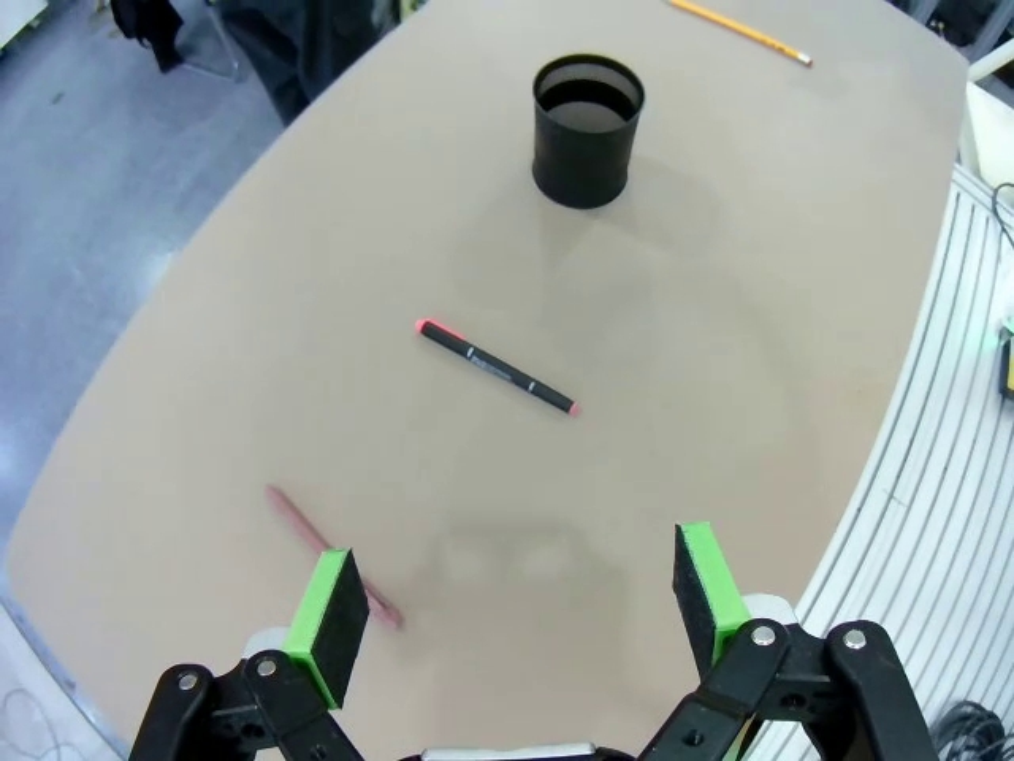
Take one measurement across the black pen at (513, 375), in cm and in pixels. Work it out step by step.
Physical size ≈ 13.8 cm
Edge pixels: (418, 322), (578, 412)
Size in the image = √((578 − 418)² + (412 − 322)²) = 184 px
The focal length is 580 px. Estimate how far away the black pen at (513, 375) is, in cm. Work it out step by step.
Distance from the camera = focal length × physical size / size in the image = 580 × 13.8 / 184 = 43.5 cm
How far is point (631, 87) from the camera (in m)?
0.386
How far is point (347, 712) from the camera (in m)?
0.366
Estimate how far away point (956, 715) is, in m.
0.440
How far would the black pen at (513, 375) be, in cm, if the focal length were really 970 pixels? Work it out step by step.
Distance from the camera = focal length × physical size / size in the image = 970 × 13.8 / 184 = 72.8 cm
